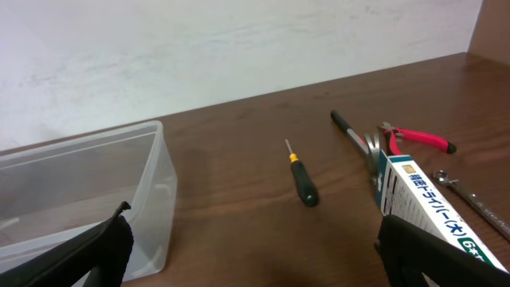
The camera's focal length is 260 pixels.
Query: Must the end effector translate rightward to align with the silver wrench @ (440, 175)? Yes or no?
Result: yes
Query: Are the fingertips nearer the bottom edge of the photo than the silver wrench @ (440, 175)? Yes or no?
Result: yes
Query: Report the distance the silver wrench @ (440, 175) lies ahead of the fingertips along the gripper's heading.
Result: 0.192 m
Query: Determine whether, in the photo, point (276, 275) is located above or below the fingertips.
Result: below
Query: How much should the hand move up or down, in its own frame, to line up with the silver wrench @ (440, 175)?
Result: down by 0.092 m
